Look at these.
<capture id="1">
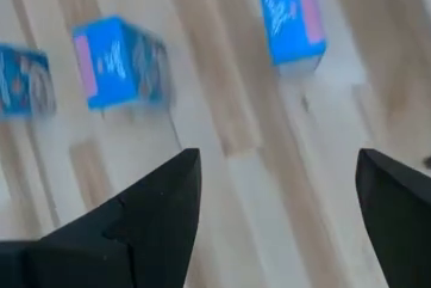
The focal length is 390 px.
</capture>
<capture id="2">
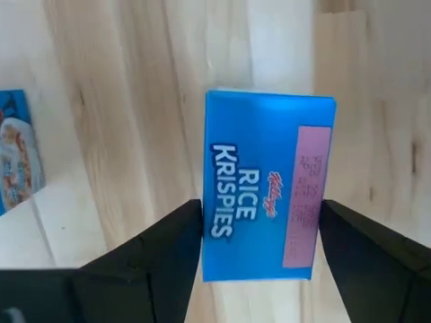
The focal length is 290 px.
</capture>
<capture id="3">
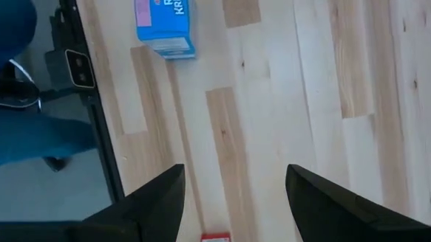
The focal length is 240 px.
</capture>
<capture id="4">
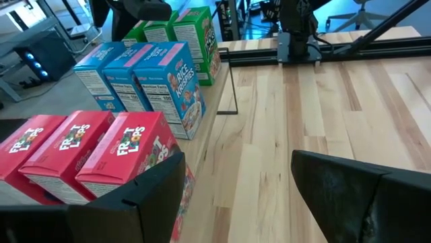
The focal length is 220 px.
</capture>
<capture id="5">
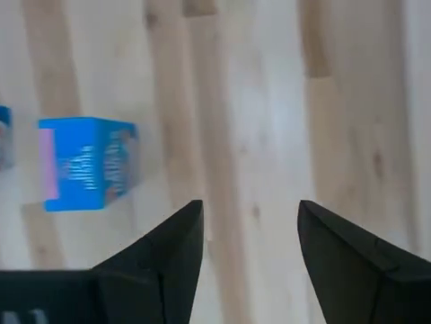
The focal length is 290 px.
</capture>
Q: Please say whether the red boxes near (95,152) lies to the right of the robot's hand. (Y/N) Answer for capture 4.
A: N
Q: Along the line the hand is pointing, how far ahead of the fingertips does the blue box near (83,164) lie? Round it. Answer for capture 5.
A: 4 inches
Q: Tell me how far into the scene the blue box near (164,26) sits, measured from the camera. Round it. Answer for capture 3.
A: 8 inches
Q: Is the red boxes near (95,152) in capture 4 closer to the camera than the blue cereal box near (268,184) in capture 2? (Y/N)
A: N
